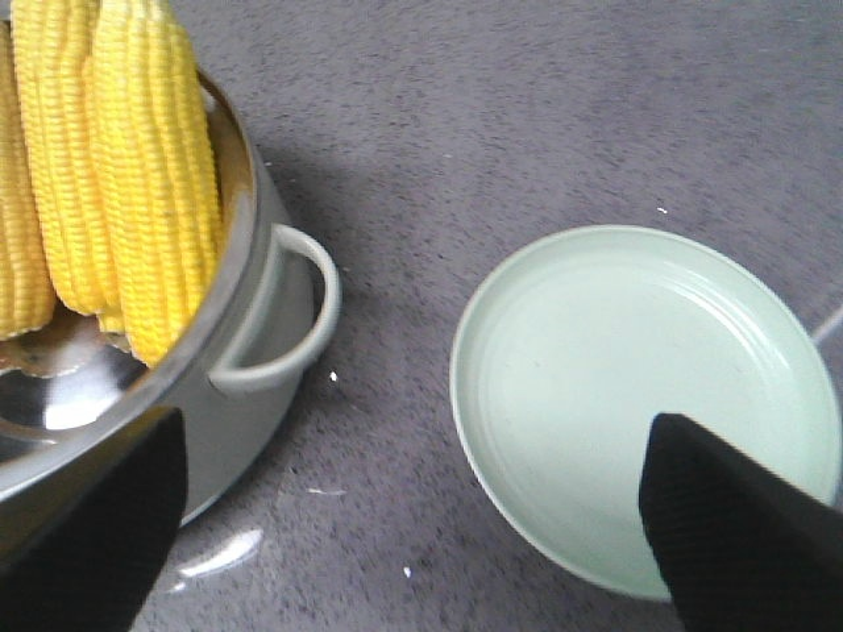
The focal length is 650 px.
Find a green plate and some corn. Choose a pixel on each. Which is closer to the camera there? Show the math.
Green plate: pixel (603, 328), depth ≈ 38.7 cm
Corn: pixel (153, 158), depth ≈ 27.1 cm
Comparison: 27.1 < 38.7
Closer: corn
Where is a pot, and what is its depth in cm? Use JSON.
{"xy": [71, 389], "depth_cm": 34.6}
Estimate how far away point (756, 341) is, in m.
0.37
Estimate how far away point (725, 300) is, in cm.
38.2
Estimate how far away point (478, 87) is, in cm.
49.0
